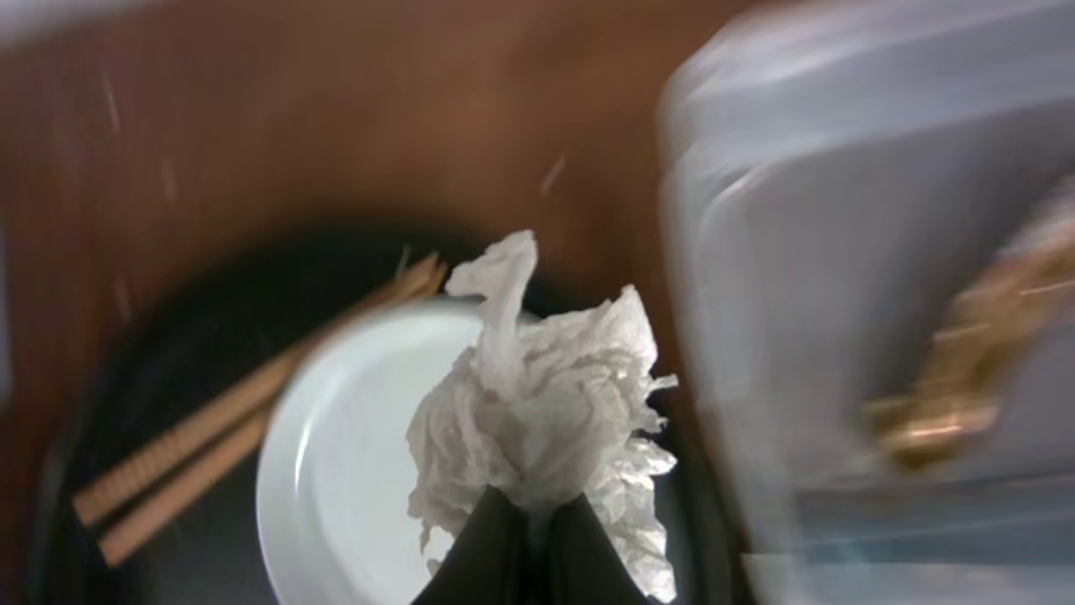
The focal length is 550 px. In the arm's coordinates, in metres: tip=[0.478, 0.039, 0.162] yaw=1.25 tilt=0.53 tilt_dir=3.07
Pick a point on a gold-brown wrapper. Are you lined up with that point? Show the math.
Gold-brown wrapper: at (966, 360)
Spot straight below the gripper: (583, 405)
Gap right in the picture: about 0.165 m
Gap up in the picture: about 0.022 m
Picture right, in the arm's axes = (cos(yaw), sin(yaw)) = (cos(1.25), sin(1.25)) = (0.315, 0.949)
Picture up, in the arm's axes = (-sin(yaw), cos(yaw)) = (-0.949, 0.315)
Move = gap right * picture right + gap up * picture up = 0.165 * (0.315, 0.949) + 0.022 * (-0.949, 0.315) = (0.031, 0.164) m
Goal = tip + move = (0.478, 0.039) + (0.031, 0.164) = (0.509, 0.203) m
Distance to move = sqrt(0.031^2 + 0.164^2) = 0.167 m
Lined up (within 0.02 m)? 0.167 >= 0.02, so no
